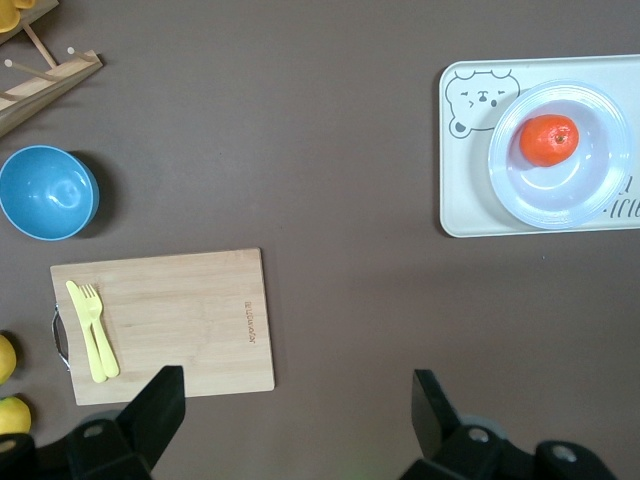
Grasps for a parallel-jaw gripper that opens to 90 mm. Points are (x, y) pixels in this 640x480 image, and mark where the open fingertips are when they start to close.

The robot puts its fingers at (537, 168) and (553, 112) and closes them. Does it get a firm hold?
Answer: Yes

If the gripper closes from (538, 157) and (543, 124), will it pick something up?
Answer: No

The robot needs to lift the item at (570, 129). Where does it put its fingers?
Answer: [[541, 170], [550, 111]]

